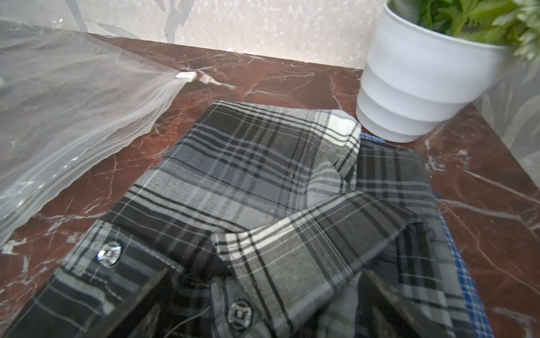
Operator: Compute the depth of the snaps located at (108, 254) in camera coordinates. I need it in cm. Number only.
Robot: 11.0
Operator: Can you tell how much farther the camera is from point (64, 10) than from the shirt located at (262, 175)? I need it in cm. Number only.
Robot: 25.0
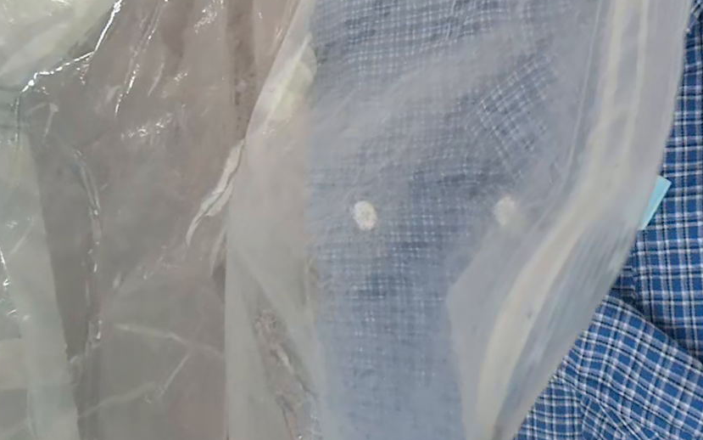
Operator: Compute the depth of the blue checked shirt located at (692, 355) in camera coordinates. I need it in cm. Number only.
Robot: 19.2
